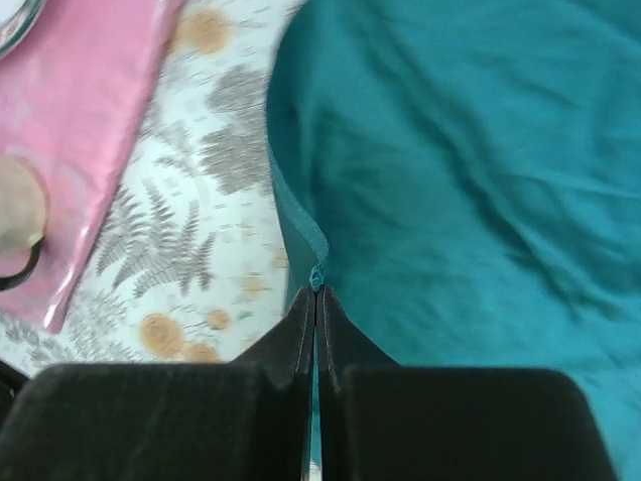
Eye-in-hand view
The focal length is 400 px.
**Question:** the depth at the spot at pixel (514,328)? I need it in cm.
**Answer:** Approximately 26.5 cm.

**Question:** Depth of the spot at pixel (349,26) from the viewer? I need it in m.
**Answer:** Approximately 0.253 m.

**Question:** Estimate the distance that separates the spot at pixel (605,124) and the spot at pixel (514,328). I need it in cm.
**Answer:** Approximately 13.8 cm.

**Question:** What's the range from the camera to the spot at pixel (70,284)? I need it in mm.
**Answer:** Approximately 327 mm.

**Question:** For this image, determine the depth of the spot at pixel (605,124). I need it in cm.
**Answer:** Approximately 23.4 cm.

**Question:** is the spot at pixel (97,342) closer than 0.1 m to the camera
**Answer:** No.

